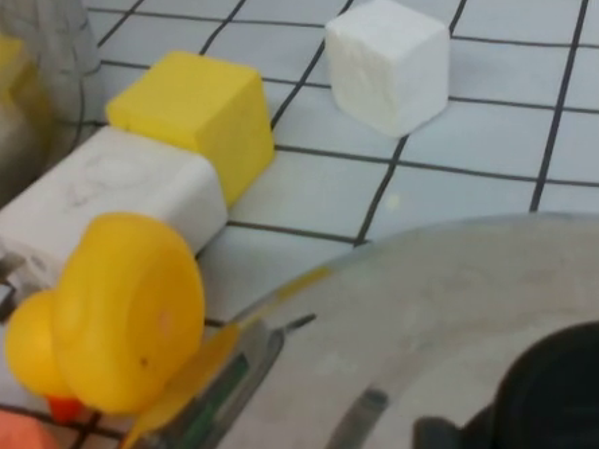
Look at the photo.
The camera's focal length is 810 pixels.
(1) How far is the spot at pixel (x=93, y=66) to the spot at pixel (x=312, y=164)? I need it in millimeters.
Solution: Best guess: 88 millimeters.
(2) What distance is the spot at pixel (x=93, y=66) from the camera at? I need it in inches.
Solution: 11.7 inches.
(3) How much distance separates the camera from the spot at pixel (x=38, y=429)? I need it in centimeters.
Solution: Looks like 16.7 centimeters.
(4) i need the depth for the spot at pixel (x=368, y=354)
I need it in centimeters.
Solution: About 15.7 centimeters from the camera.
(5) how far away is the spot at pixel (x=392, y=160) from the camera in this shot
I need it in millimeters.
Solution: Around 270 millimeters.
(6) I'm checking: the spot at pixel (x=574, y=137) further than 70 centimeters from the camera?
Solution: no
